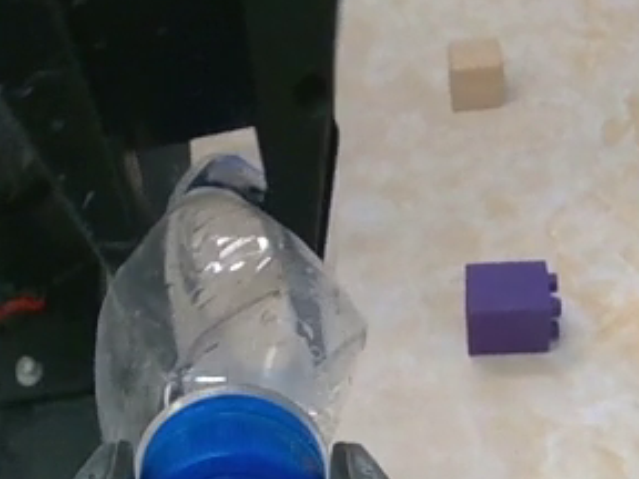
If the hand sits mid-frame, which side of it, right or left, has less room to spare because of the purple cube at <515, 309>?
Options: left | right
right
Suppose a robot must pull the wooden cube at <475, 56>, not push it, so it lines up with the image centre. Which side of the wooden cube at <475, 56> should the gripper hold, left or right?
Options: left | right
left
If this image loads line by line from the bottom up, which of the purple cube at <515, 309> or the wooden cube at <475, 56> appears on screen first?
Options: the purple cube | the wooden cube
the purple cube
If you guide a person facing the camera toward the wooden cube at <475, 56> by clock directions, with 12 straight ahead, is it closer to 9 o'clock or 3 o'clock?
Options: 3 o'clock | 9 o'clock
9 o'clock
